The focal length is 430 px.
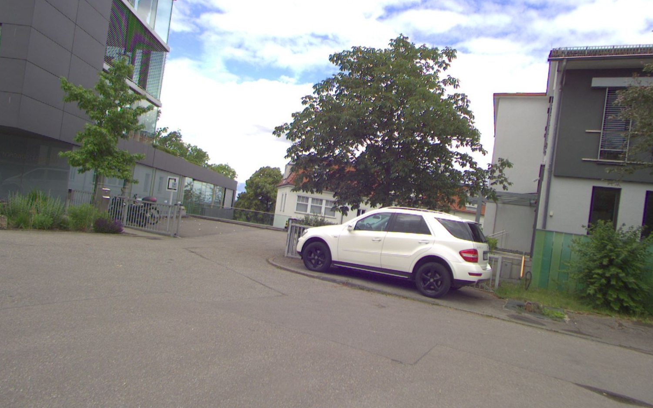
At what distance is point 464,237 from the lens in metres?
10.4

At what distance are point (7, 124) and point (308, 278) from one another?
454 inches

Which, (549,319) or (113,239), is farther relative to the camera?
(113,239)

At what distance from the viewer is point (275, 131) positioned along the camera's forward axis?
1543 centimetres

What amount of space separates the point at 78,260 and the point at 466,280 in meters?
7.44

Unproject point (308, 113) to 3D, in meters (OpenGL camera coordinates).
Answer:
(-0.54, 2.68, -13.24)

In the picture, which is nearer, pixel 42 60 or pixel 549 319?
pixel 549 319

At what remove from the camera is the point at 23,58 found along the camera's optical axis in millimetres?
13883

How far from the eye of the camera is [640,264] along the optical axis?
32.0ft

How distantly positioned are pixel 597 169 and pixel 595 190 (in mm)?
702

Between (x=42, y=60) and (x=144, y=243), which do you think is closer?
(x=144, y=243)

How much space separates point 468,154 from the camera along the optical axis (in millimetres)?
13321

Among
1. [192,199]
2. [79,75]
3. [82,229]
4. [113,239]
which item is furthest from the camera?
[192,199]

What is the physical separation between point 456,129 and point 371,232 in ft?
13.2

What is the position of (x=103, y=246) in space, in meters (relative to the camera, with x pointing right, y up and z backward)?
(-5.25, -0.97, -10.07)

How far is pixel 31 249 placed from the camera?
819cm

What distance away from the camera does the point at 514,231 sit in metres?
23.9

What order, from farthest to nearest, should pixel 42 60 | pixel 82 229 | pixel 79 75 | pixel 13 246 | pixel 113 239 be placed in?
pixel 79 75, pixel 42 60, pixel 82 229, pixel 113 239, pixel 13 246

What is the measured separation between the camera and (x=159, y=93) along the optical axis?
976 inches

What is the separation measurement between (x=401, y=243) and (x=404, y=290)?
39.2 inches

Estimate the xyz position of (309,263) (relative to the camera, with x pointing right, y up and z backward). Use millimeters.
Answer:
(-433, -1415, -10581)

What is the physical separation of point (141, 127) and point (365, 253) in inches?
370

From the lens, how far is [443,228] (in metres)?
9.29
